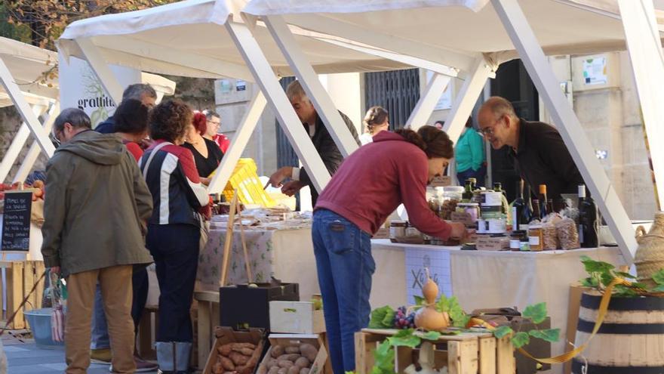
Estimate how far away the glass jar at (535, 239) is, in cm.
1091.1
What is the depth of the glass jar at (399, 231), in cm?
1258.8
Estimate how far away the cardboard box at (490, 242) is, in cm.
1126.8
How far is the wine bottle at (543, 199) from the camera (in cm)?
1180.4
